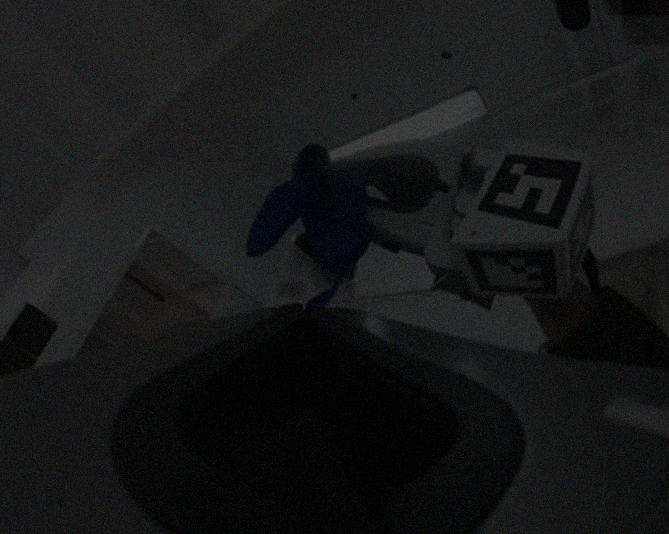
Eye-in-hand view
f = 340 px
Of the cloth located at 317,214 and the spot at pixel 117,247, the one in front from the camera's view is the cloth located at 317,214.
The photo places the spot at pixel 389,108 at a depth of 9 feet.
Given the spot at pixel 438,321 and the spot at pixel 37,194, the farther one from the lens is the spot at pixel 37,194.
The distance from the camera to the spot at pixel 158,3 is 7 feet.
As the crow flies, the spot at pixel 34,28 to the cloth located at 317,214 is 14 feet.
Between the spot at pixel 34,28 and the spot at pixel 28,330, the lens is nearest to the spot at pixel 28,330.
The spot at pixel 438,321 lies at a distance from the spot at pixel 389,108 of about 6 feet.
